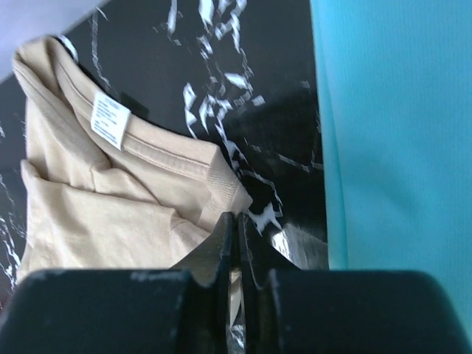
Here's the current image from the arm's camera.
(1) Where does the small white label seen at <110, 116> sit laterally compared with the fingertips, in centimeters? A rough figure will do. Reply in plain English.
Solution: Looks like 8 centimetres to the left.
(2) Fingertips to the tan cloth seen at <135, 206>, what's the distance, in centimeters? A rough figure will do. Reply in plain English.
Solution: roughly 8 centimetres
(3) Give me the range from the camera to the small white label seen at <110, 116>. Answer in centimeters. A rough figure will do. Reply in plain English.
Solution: Estimated at 19 centimetres.
